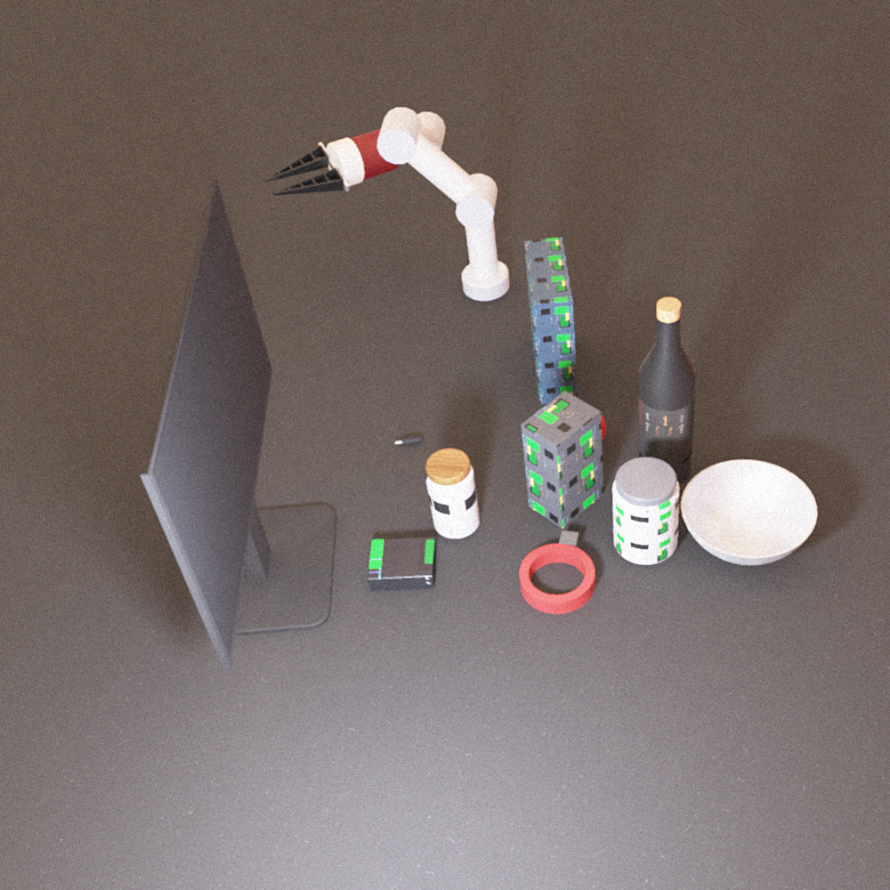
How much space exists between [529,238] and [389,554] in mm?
790

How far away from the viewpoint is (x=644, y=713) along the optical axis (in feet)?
4.645

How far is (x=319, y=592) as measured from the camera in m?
1.595

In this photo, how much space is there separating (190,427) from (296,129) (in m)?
1.416

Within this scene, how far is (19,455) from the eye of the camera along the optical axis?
6.173 ft

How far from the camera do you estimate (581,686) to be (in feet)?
4.766

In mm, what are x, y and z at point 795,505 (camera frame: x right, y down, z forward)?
(474, 82, 1580)

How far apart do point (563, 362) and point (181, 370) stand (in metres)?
0.683

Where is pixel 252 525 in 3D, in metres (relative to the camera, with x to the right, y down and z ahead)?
(-0.258, 0.108, 1.563)

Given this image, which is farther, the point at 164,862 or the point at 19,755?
the point at 19,755

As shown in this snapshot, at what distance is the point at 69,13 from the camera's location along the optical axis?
3.115 metres

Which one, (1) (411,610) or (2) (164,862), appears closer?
(2) (164,862)

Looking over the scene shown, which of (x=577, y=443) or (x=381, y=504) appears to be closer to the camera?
(x=577, y=443)

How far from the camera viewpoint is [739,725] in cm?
138.9

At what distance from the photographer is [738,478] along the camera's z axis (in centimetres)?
162.1

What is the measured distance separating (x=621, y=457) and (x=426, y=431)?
30.5 centimetres

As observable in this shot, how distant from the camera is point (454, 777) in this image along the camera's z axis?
1384mm

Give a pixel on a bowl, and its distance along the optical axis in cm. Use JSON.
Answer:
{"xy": [748, 511], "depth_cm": 161.6}
